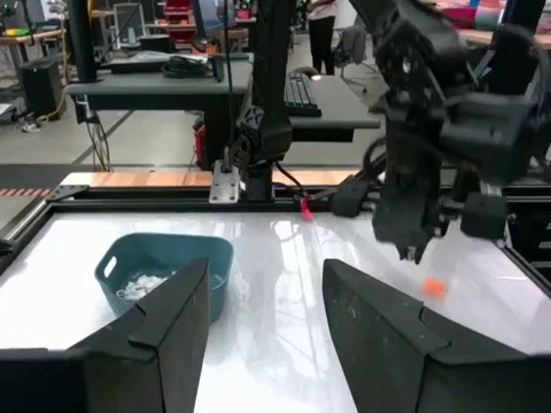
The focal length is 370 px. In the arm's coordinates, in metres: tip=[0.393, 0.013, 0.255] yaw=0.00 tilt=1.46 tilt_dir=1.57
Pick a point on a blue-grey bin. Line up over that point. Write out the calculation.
Blue-grey bin: at (147, 252)
Going straight down, the gripper lands: below the image
Error right in the image: about -0.128 m
Error up in the image: about 0.323 m
Image right, in the arm's axes = (cos(yaw), sin(yaw)) = (cos(0.00), sin(0.00)) = (1.000, 0.000)
Image up, in the arm's axes = (-sin(yaw), cos(yaw)) = (0.000, 1.000)
Move = error right * image right + error up * image up = -0.128 * (1.000, 0.000) + 0.323 * (0.000, 1.000) = (-0.128, 0.323) m
New position = tip + move = (0.393, 0.013) + (-0.128, 0.323) = (0.265, 0.336) m
Length of the move = sqrt((-0.128)^2 + 0.323^2) = 0.347 m
Already lined up (within 0.02 m)? 0.347 >= 0.02, so no
